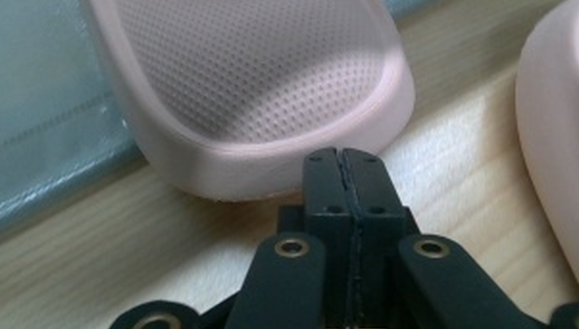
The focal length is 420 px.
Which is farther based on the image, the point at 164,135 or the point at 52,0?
the point at 52,0

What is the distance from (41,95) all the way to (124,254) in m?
0.07

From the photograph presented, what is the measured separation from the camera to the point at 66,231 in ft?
0.44

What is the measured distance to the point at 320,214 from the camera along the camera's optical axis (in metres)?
0.08

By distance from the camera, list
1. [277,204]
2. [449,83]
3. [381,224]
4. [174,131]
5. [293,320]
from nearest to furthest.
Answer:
[293,320]
[381,224]
[174,131]
[277,204]
[449,83]

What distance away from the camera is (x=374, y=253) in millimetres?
82

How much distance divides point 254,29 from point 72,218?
0.08 metres

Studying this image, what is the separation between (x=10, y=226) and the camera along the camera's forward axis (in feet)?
0.45

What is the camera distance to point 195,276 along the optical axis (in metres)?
0.13

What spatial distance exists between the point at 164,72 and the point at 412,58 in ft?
0.32

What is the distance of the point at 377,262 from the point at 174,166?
0.06 m

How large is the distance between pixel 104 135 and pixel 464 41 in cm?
14.3

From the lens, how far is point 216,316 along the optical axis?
0.224 ft

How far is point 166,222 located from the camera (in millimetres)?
137

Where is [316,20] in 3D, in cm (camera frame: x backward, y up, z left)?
(-12.8, 4.3, -0.8)

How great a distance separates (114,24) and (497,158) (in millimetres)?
131

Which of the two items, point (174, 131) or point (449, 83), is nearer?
point (174, 131)

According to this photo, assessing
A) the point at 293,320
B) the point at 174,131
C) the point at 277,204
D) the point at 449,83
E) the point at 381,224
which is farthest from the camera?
the point at 449,83

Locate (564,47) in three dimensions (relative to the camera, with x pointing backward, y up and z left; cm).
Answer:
(-12.5, 3.6, -8.4)

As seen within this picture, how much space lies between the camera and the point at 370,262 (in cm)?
8.3

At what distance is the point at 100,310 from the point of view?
0.12 metres

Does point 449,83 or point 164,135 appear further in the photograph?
point 449,83

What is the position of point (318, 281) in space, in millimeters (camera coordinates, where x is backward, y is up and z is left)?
(-66, -19, -5)
